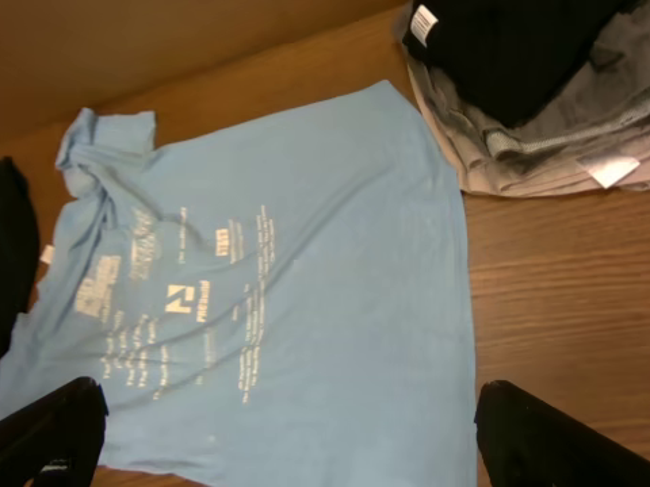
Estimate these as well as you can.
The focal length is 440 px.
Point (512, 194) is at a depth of 0.494m.
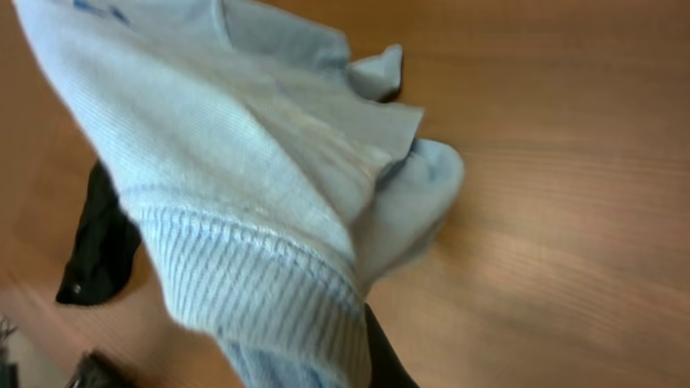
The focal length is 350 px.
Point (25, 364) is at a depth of 0.640m.
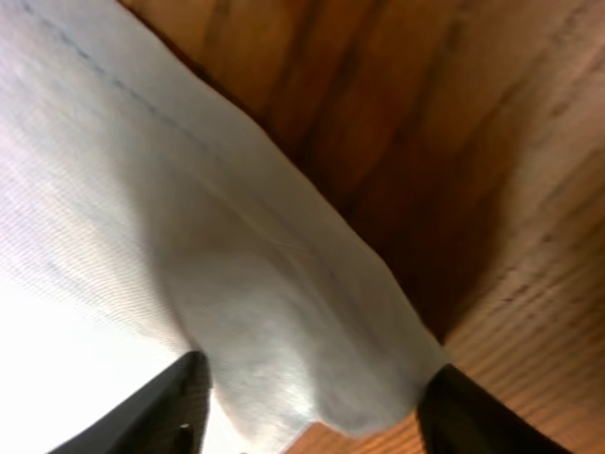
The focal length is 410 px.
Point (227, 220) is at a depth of 0.075m.
